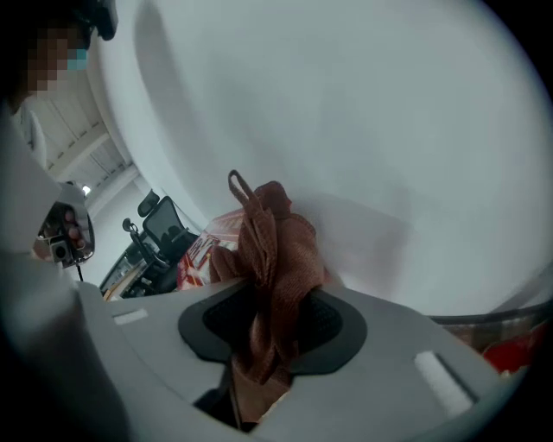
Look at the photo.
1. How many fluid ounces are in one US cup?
There are 8 US fluid ounces in one US cup.
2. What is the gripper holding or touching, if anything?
A brown cloth
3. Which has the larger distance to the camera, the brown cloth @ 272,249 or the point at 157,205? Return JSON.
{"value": "point at 157,205"}
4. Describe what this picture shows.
A fisheye view from a gripper shows a bunched brown cloth between its dark jaws, with a pale surface behind it and an office chair and part of a person off to the left.
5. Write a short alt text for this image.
A gripper pinches a crumpled brown cloth in front of a plain pale surface.
